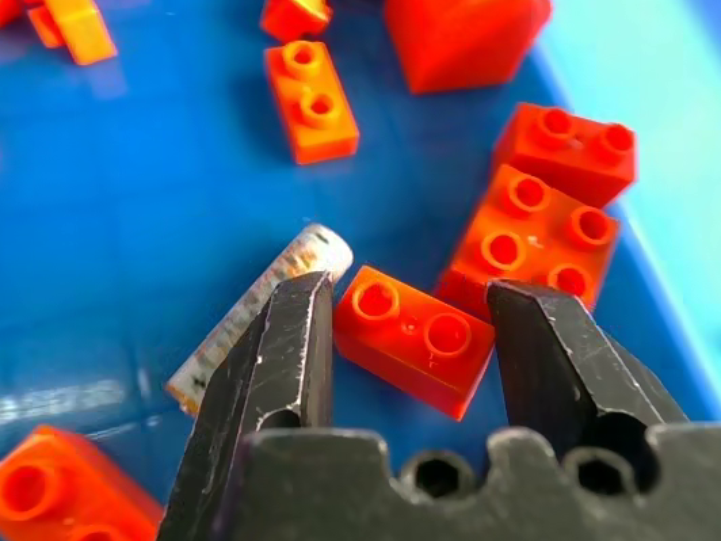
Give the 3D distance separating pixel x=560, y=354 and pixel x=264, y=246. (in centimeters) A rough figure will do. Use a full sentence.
Pixel x=560, y=354 and pixel x=264, y=246 are 8 centimeters apart.
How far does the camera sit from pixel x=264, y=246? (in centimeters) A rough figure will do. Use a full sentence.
In camera coordinates, pixel x=264, y=246 has a depth of 13 centimeters.
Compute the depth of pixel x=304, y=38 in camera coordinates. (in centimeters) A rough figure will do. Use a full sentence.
The distance between the lens and pixel x=304, y=38 is 15 centimeters.
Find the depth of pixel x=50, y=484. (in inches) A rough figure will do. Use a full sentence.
The depth of pixel x=50, y=484 is 4 inches.
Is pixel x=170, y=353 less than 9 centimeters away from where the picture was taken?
no
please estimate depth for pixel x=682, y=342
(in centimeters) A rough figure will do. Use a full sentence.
Measured from the camera, pixel x=682, y=342 is 12 centimeters away.
